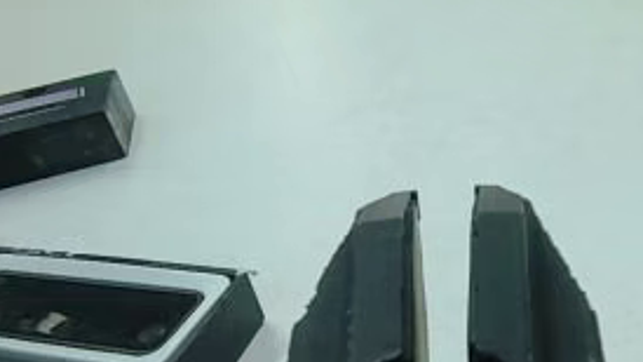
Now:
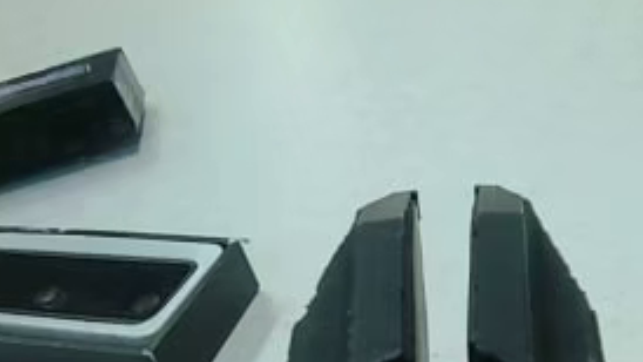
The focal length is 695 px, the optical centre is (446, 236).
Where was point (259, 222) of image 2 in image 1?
[264, 251]
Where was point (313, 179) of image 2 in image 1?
[321, 209]
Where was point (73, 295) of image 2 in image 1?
[78, 322]
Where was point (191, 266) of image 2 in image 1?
[197, 297]
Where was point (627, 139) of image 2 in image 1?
[635, 182]
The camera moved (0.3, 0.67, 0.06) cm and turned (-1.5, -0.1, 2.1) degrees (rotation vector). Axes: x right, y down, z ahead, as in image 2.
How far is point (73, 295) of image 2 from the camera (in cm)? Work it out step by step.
In image 1: (78, 322)
Lens distortion: small
Corrected for the turn = (78, 322) rotated by (1.5, 0.1, -2.1) degrees = (84, 317)
Parallax in y = 317 − 295 = 22 px
Pixels from centre = 317 − 236 = 81 px
Depth = (focal length × move down − pixels from centre × move ahead) / parallax = (695 × 0.67 − 81 × 0.06) / 22 = (465.65 − 4.86) / 22 = 460.79 / 22 = 20.9 cm
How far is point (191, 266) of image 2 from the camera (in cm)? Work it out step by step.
In image 1: (197, 297)
Lens distortion: small
Corrected for the turn = (197, 297) rotated by (1.5, 0.1, -2.1) degrees = (201, 288)
Parallax in y = 288 − 266 = 22 px
Pixels from centre = 288 − 236 = 52 px
Depth = (focal length × move down − pixels from centre × move ahead) / parallax = (695 × 0.67 − 52 × 0.06) / 22 = (465.65 − 3.12) / 22 = 462.53 / 22 = 21.0 cm
